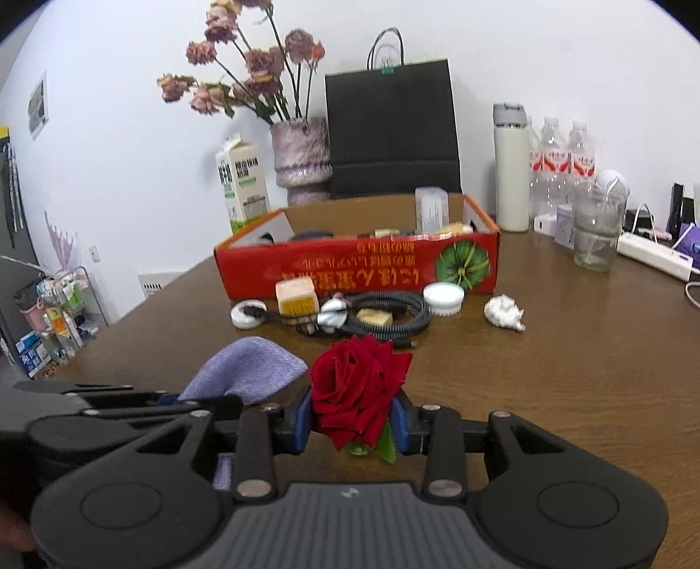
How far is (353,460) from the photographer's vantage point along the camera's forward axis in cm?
18.3

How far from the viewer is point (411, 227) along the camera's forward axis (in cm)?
52.7

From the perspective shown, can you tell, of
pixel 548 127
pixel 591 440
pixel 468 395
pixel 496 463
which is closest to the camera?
pixel 496 463

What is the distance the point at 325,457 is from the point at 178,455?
13.8 centimetres

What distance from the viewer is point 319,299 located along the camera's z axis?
0.367 metres

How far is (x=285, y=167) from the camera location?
623mm

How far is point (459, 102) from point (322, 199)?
1.213ft

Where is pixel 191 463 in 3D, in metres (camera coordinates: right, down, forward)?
(-0.036, 0.033, 0.062)

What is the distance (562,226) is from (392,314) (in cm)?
36.0

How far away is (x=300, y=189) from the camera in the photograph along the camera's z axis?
65.2 centimetres

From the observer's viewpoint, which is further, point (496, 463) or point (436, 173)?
point (436, 173)

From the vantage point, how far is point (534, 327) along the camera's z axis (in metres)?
0.270

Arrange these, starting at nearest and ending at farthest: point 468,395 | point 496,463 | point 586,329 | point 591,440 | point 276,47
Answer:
point 496,463
point 591,440
point 468,395
point 586,329
point 276,47

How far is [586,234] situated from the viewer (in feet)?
1.124

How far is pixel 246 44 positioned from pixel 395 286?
76.3cm

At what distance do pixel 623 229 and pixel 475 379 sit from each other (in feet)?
1.841

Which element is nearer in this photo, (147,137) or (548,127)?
(548,127)

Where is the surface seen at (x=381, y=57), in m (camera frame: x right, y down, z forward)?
(0.066, -0.554, 0.534)

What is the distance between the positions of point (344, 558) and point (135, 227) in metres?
1.361

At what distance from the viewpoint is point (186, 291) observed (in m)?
0.461

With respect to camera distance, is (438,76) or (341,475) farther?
(438,76)

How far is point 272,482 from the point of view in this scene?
0.058m

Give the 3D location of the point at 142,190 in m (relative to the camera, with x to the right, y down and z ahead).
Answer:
(-0.753, -0.456, 0.941)
